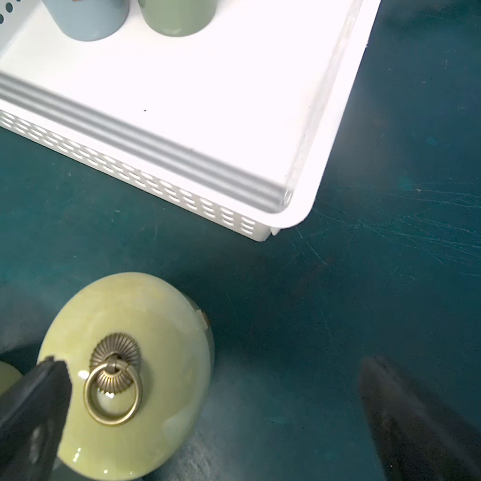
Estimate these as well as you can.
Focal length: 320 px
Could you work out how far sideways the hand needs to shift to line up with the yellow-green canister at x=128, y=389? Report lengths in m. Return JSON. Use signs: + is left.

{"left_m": 0.036}

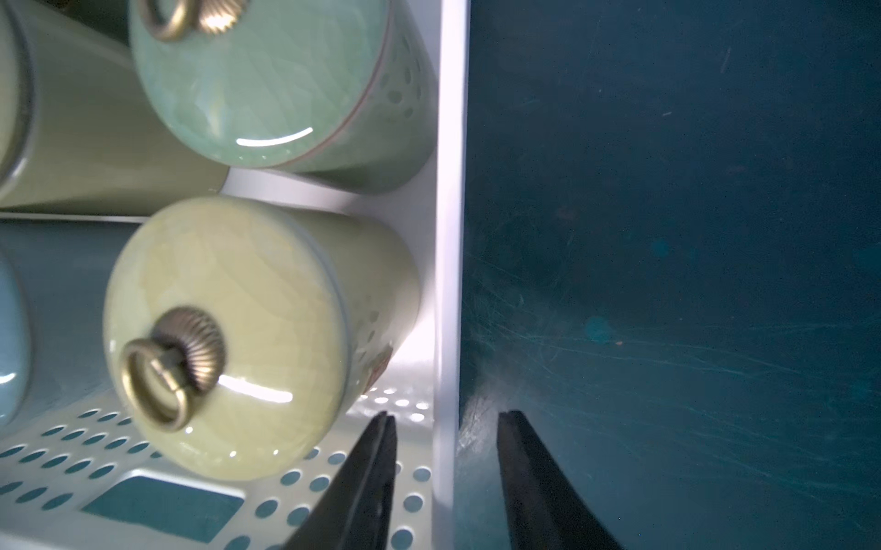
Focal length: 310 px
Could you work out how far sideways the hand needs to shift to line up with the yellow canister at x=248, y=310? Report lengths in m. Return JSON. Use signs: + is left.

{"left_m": 0.050}

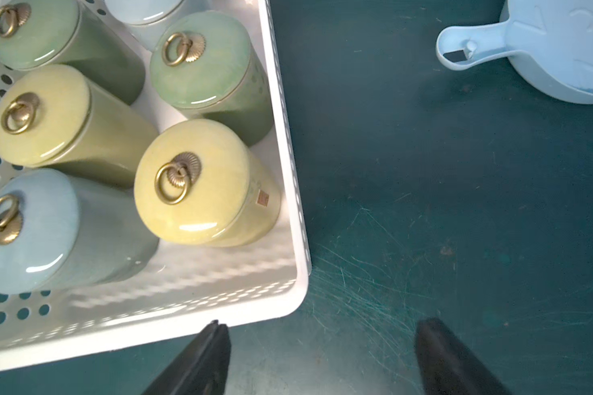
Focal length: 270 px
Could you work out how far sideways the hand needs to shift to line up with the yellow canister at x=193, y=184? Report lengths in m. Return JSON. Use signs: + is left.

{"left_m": 0.081}

